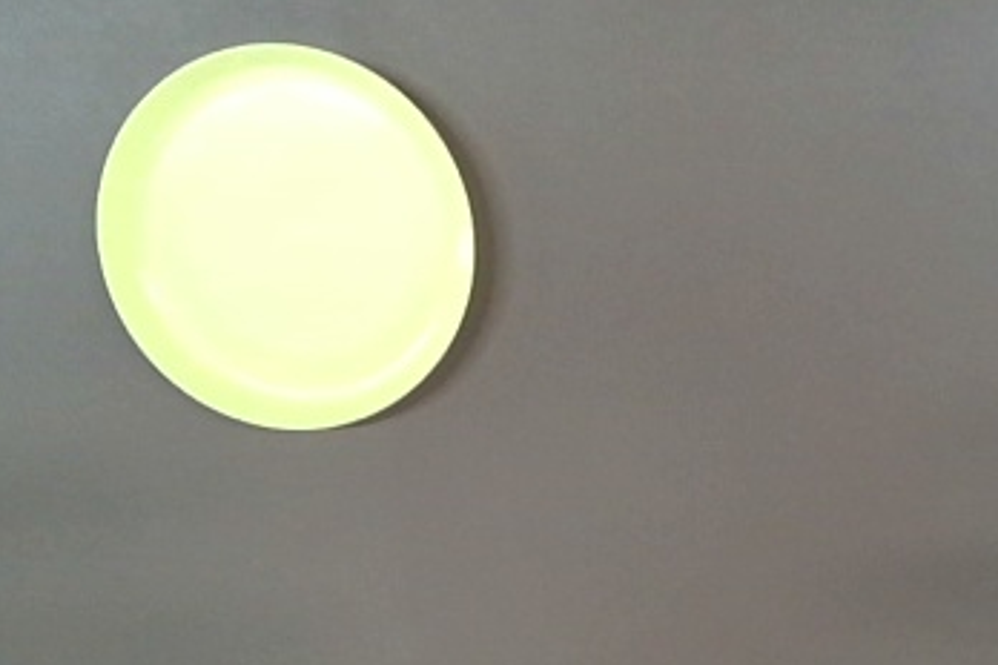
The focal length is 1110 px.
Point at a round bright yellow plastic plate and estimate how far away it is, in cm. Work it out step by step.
Position in the image: (282, 210)
Edge pixels: (146, 97), (424, 375)
Apparent size = sqrt((424 - 146)**2 + (375 - 97)**2) = 393 px
Actual size ~ 18.4 cm
Depth = focal length * actual size / apparent size = 1110 * 18.4 / 393 = 52.0 cm
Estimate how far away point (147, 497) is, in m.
0.591
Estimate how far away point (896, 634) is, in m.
0.600
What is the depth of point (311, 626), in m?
0.607
